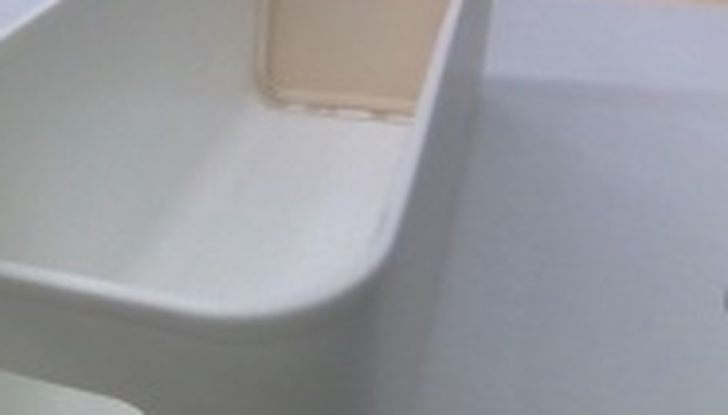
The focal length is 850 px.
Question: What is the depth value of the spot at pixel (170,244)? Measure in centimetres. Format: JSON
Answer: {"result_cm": 27.6}

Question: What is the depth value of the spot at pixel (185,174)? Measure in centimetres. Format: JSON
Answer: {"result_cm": 29.3}

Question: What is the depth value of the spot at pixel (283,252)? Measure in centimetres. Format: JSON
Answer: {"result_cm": 27.5}

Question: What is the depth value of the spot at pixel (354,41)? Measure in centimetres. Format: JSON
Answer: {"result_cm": 33.8}

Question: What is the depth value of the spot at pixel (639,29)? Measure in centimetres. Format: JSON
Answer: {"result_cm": 41.9}

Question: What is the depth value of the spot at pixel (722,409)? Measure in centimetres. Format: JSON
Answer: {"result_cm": 23.9}

